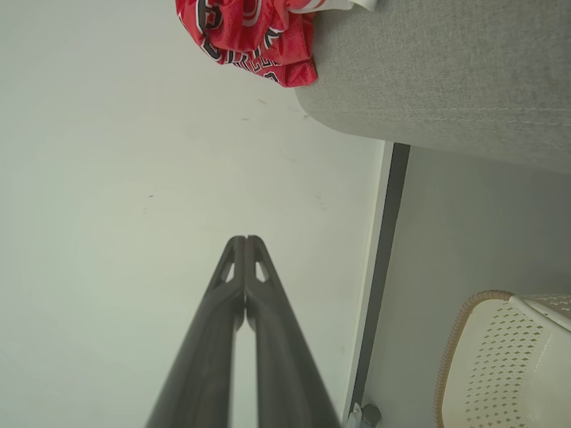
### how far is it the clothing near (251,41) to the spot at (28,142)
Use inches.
21 in

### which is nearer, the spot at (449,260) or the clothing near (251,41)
the clothing near (251,41)

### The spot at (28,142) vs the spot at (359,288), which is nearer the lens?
the spot at (28,142)

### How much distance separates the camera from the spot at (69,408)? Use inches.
30 in

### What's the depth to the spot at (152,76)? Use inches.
21 in

